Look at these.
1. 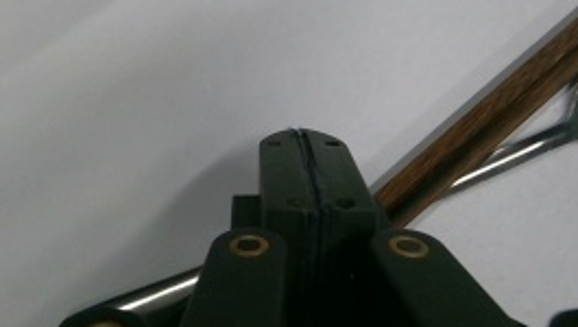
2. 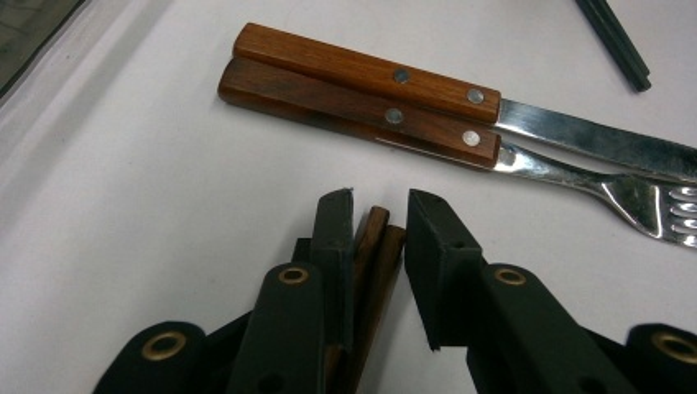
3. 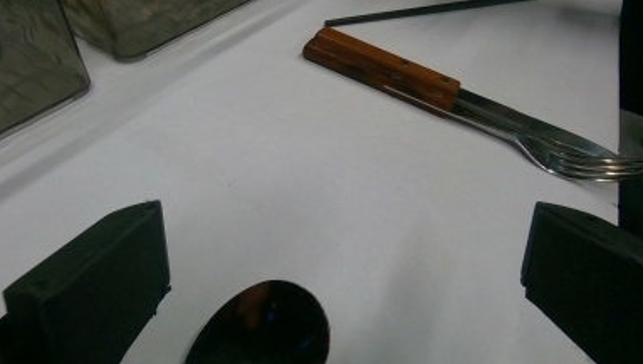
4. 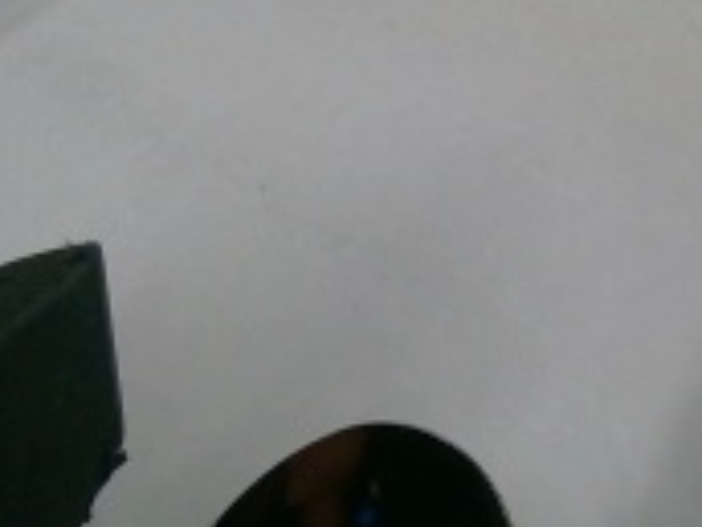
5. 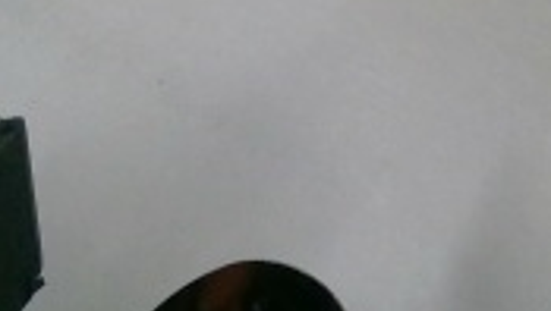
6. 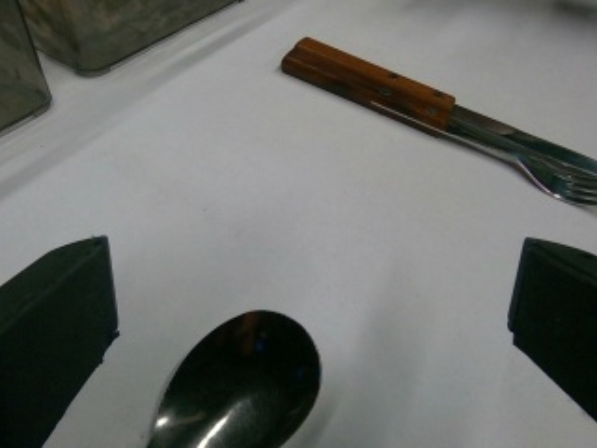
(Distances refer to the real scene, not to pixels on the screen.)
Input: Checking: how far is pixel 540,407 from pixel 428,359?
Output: approx 3.8 cm
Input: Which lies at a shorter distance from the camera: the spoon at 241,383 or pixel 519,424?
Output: Looks like the spoon at 241,383.
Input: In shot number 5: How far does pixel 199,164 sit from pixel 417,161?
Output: Around 4.9 cm, point to point.
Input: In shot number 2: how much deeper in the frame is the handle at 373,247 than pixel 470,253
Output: 3.4 cm farther.
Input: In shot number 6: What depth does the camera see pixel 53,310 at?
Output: Roughly 6.1 cm.
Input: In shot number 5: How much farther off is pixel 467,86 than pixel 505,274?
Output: That's about 2.9 cm.
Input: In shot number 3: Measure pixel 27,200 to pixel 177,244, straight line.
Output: Around 6.5 cm.
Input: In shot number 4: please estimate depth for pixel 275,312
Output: That's 14.8 cm.
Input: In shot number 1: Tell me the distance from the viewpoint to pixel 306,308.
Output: It's about 7.5 cm away.
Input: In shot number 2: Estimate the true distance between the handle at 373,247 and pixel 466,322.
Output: About 3.6 cm apart.
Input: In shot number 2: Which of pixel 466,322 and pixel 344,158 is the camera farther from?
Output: Looks like pixel 344,158.
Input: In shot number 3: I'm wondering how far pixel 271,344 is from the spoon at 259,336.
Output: ~0.4 cm
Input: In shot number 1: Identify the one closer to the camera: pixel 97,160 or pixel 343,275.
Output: I'd say pixel 343,275.
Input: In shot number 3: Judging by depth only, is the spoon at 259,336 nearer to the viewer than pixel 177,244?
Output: Yes
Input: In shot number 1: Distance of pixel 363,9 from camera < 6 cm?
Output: No
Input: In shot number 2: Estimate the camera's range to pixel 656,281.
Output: It's roughly 11.6 cm from the lens.
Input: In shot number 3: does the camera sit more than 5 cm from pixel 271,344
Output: Yes
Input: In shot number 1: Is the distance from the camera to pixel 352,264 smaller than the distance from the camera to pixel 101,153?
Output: Yes
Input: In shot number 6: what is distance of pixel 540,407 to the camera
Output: 13.6 cm from the camera.
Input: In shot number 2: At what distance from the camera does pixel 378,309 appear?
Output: 9.4 cm or so.
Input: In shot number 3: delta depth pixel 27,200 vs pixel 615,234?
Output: Around 7.4 cm deeper.
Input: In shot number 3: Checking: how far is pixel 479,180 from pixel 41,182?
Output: Estimated: 20.2 cm.
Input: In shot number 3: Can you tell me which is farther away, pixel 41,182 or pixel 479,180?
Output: Pixel 479,180 is the farther one.
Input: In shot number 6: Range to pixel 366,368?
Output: 13.4 cm from the camera.
